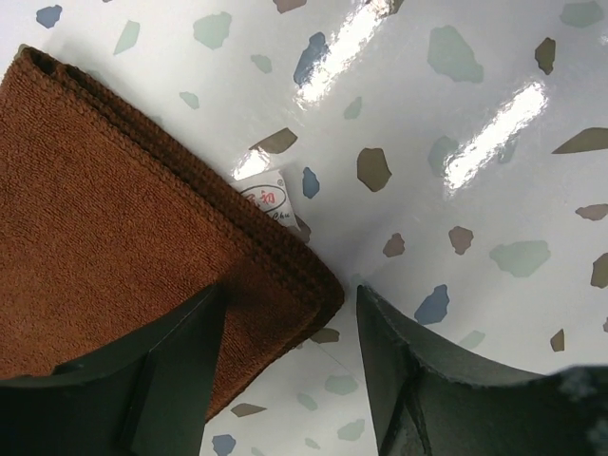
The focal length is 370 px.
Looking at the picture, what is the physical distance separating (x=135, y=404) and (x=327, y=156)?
99mm

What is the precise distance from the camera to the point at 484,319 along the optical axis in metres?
0.146

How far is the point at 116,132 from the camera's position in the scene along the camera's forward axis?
13.4cm

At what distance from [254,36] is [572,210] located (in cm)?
12.7

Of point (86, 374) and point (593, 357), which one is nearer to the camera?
point (86, 374)

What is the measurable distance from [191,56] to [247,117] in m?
0.030

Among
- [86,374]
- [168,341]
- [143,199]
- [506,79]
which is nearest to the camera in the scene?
[86,374]

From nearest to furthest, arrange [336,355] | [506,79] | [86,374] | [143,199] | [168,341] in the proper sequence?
[86,374] < [168,341] < [506,79] < [143,199] < [336,355]

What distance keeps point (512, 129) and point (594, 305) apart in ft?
0.243

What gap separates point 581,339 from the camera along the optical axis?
142 millimetres

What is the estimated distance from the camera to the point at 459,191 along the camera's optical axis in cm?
13.3

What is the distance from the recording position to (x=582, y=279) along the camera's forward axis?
0.442 feet

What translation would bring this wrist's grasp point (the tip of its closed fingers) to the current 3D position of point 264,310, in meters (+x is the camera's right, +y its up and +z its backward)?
(-0.010, -0.007, 0.001)

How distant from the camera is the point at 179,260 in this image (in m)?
0.147

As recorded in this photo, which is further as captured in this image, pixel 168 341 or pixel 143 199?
pixel 143 199

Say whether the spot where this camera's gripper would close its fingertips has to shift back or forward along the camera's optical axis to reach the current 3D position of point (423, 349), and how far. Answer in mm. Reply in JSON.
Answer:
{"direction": "back", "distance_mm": 64}

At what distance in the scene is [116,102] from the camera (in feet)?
0.458

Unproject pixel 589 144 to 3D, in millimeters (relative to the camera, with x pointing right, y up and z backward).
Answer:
(92, 28, -121)

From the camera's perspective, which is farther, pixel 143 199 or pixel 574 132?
pixel 143 199

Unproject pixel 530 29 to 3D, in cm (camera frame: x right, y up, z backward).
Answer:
(6.8, 6.2, -11.4)

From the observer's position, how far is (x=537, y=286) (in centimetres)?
13.8

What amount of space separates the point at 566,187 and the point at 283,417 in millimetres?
157

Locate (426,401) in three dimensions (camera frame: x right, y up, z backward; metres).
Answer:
(0.020, -0.030, -0.065)

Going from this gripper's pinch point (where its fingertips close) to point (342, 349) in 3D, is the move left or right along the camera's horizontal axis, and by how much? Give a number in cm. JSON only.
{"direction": "right", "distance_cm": 2.2}

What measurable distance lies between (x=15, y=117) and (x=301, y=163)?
0.109 meters

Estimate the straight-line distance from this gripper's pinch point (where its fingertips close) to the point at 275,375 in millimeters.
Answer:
52

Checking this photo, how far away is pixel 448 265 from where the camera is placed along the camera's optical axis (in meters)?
0.142
